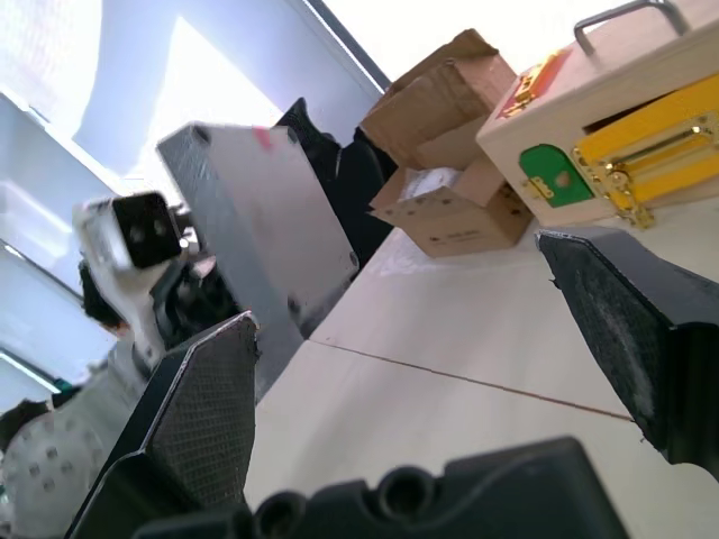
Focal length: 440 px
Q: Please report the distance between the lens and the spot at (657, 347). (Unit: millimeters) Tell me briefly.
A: From where the picture was taken, the spot at (657, 347) is about 62mm away.
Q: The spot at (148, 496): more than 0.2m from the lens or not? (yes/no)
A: No.
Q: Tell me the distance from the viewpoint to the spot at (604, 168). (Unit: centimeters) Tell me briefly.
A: In this image, the depth of the spot at (604, 168) is roughly 36.8cm.
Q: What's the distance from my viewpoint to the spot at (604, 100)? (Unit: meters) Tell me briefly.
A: The estimated depth of the spot at (604, 100) from the camera is 0.339m.
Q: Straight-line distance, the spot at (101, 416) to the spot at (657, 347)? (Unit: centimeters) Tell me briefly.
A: The direct distance between the spot at (101, 416) and the spot at (657, 347) works out to 28.1cm.
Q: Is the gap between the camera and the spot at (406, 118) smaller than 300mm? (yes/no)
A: No.
